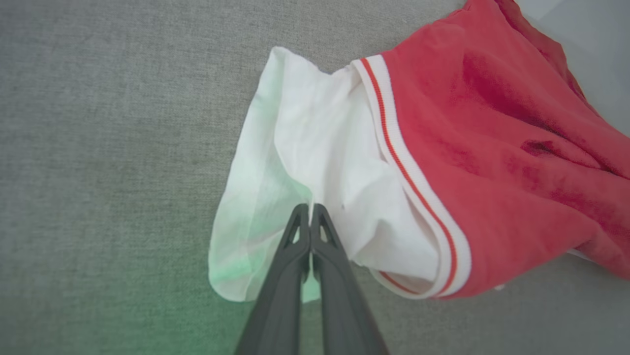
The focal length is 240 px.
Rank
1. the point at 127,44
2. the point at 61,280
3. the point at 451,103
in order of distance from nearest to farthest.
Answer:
the point at 61,280 → the point at 127,44 → the point at 451,103

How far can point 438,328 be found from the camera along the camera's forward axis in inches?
4.93

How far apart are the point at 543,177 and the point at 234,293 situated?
0.190 metres

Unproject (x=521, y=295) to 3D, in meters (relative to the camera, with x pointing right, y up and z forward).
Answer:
(0.130, -0.078, 0.144)

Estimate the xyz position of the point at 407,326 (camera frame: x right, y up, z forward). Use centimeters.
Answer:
(4.8, -8.0, 12.1)

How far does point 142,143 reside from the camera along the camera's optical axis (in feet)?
0.343

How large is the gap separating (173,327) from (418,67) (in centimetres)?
17.9

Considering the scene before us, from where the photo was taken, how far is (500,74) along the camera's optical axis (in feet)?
0.508

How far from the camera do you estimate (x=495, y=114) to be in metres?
0.158

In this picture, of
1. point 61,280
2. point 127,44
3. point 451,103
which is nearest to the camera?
point 61,280

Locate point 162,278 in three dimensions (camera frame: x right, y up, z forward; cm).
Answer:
(-6.1, -4.4, 9.6)

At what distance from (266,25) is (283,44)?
1.6 cm

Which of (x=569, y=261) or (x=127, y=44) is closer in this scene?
(x=127, y=44)

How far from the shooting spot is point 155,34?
0.122 metres

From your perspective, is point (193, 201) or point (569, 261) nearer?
point (193, 201)

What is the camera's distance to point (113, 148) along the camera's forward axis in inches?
3.98

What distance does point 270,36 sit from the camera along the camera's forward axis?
14.0 cm

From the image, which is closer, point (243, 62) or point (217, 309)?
point (217, 309)

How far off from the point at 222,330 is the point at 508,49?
0.276m

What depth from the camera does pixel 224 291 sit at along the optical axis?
10.0 centimetres

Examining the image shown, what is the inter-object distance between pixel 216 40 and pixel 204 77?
25 millimetres

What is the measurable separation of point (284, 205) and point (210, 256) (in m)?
0.037

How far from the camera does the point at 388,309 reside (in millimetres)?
119
